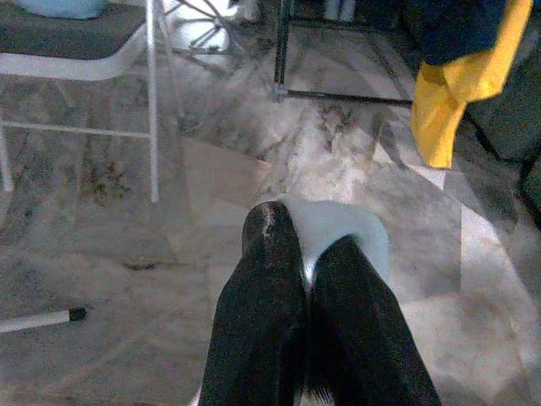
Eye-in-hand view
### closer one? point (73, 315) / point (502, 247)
point (73, 315)

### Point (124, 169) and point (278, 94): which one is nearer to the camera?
point (124, 169)

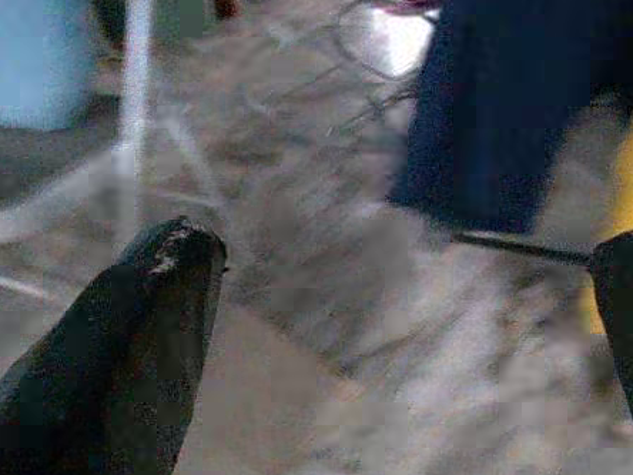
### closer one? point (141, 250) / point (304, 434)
point (141, 250)

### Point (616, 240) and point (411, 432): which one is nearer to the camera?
point (616, 240)

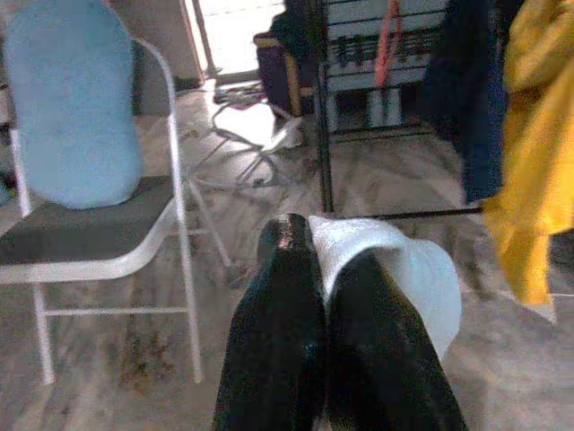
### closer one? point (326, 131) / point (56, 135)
point (56, 135)

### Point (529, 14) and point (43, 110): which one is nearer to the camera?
point (529, 14)

